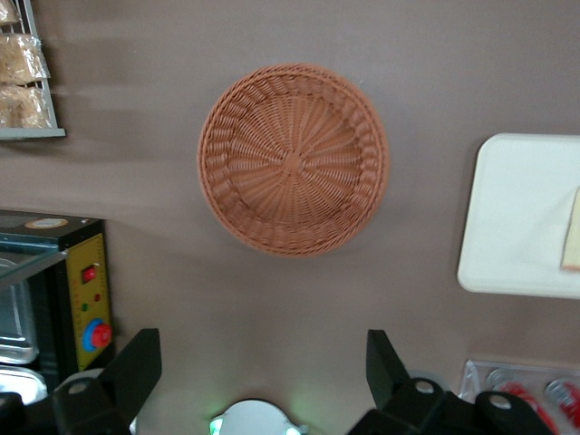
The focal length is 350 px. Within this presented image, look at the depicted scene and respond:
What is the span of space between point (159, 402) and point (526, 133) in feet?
2.830

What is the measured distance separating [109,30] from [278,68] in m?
0.294

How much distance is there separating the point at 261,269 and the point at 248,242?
0.093 meters

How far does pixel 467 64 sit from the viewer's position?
0.524 meters

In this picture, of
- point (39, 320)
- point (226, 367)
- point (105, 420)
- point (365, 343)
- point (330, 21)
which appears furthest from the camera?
point (226, 367)

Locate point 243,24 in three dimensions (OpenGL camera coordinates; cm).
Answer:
(-7.6, 30.5, -53.8)

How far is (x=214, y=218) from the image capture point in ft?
2.059

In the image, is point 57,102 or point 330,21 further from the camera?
point 57,102

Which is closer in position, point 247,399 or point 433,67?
point 433,67

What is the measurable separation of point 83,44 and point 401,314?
27.95 inches

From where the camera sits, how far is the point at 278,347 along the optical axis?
2.255 feet

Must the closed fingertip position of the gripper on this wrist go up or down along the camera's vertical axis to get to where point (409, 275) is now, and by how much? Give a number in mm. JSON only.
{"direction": "down", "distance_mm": 43}

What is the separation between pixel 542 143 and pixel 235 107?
0.478 metres

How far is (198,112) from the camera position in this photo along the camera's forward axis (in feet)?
1.903

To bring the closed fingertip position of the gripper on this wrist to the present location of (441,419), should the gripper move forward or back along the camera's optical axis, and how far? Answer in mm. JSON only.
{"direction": "back", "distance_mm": 67}

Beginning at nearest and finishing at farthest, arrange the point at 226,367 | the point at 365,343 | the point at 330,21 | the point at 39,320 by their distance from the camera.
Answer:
the point at 330,21
the point at 39,320
the point at 365,343
the point at 226,367

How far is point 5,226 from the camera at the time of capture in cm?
57.3

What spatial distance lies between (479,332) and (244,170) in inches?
20.23

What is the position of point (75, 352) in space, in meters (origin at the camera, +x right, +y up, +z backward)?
(-0.368, -0.222, -0.593)

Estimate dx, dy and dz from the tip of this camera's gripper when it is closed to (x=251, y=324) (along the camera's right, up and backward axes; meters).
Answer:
(-0.067, -0.146, -0.516)

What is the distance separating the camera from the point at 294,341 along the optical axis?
26.77 inches

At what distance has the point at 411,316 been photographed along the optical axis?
2.110 feet

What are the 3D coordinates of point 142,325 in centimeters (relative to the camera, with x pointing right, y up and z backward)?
(-30.1, -20.8, -70.4)

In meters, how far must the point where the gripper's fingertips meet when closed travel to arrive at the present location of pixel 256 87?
0.440

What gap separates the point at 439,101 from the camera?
21.31 inches

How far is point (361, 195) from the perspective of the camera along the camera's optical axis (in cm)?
55.5

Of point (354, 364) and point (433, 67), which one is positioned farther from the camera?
point (354, 364)
